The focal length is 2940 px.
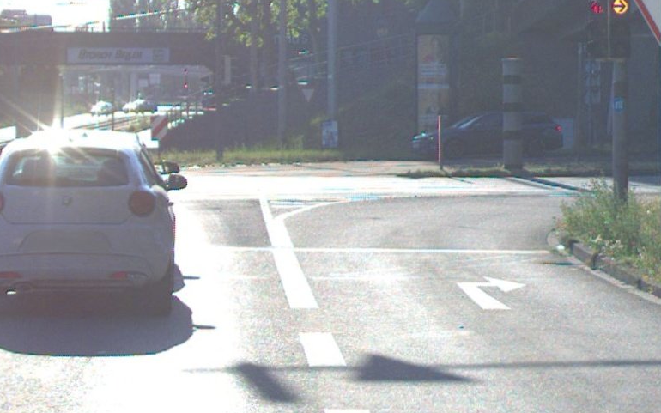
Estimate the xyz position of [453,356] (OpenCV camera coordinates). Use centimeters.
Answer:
(84, 102, 2008)

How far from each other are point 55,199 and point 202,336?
2958 millimetres

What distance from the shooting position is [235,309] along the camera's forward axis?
24.7 m

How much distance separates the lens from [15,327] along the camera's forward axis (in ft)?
73.2

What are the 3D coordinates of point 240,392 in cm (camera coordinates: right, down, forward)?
(-52, 108, 1719)

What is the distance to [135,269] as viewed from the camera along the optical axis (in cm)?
2373

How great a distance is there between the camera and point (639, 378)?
18422 mm

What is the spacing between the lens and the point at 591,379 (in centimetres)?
1818

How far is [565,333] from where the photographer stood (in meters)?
22.1

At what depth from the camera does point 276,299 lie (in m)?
25.9

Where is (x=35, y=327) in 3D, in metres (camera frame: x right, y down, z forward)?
(-2.21, 0.91, 22.33)

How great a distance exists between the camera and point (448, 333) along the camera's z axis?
2206 cm

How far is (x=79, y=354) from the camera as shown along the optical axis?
20.0 m
